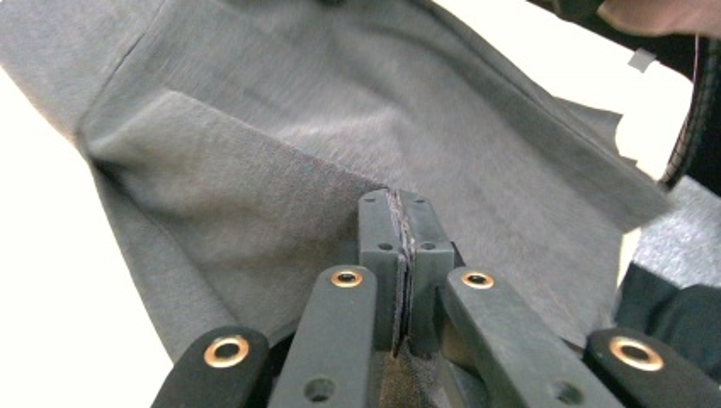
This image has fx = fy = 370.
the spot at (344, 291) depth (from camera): 6.7 cm
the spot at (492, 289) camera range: 6.9 cm
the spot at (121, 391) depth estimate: 17.0 cm
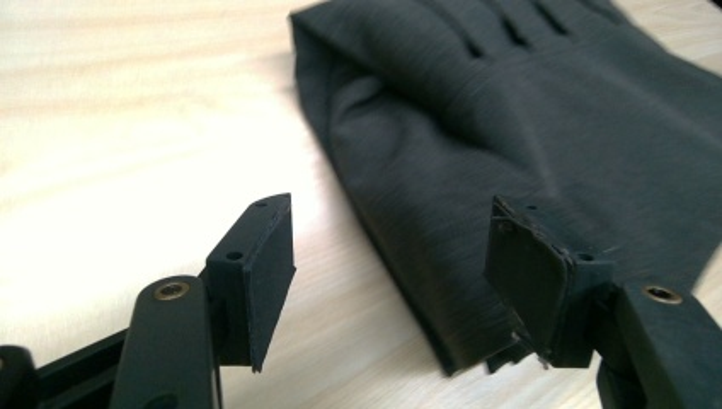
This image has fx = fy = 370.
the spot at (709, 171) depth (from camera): 17.6 cm
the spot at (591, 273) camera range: 6.9 cm
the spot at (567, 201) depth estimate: 15.1 cm
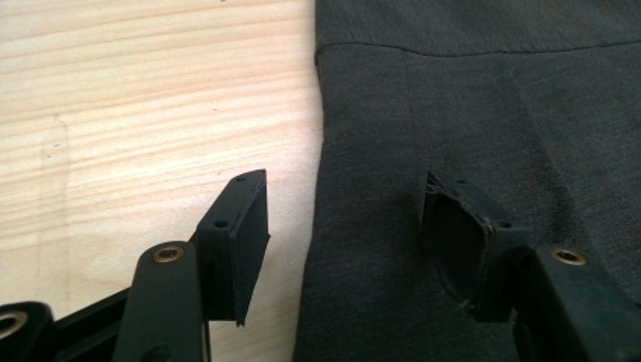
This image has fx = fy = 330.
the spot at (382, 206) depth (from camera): 9.8 cm
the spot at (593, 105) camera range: 14.5 cm
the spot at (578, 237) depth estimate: 10.1 cm
